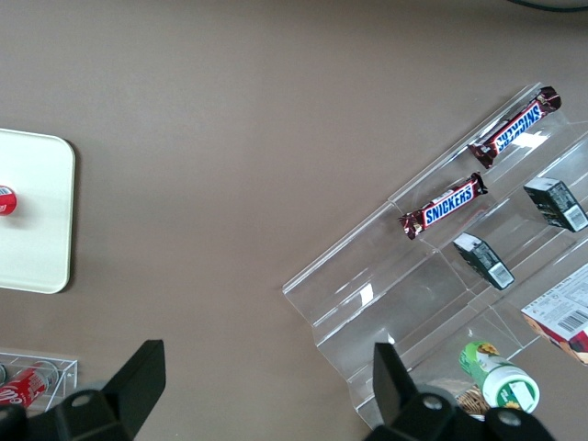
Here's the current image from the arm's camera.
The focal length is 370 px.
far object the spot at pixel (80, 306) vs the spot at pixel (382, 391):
The spot at pixel (80, 306)
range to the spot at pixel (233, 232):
0.61 m
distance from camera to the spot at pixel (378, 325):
0.62 m
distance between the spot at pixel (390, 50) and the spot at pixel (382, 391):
0.56 m
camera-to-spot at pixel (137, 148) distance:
0.59 m
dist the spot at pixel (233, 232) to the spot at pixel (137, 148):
0.21 m
